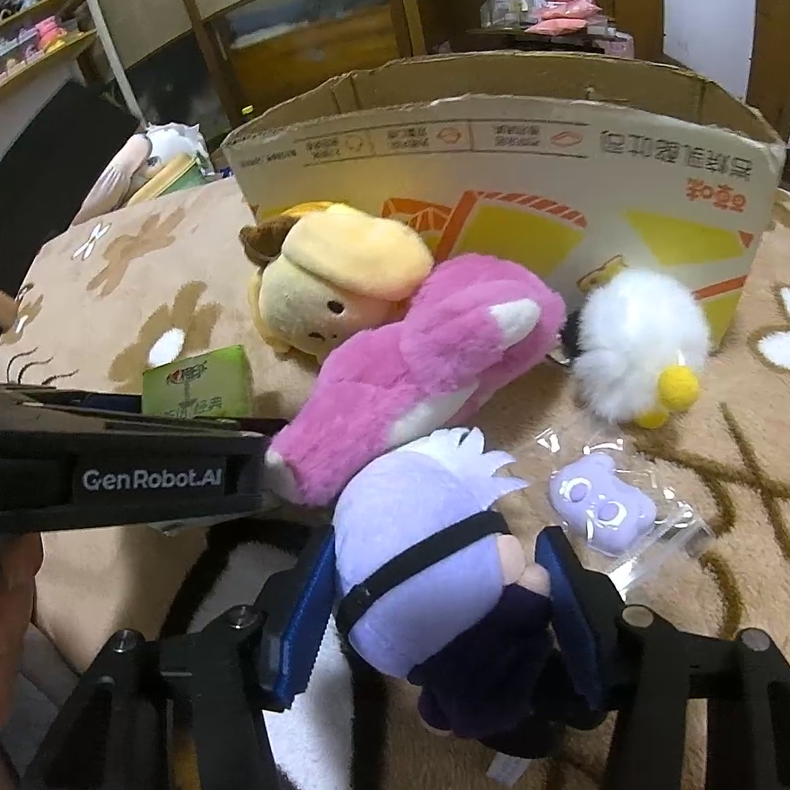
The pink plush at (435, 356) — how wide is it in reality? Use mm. Maybe 40mm.
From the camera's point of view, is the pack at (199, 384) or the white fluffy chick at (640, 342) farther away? It's the pack.
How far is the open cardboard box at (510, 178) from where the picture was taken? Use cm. Somewhere near 13.6cm.
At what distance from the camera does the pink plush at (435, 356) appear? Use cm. 12.4cm.
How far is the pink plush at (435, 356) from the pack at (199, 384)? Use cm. Estimated: 10.6cm.
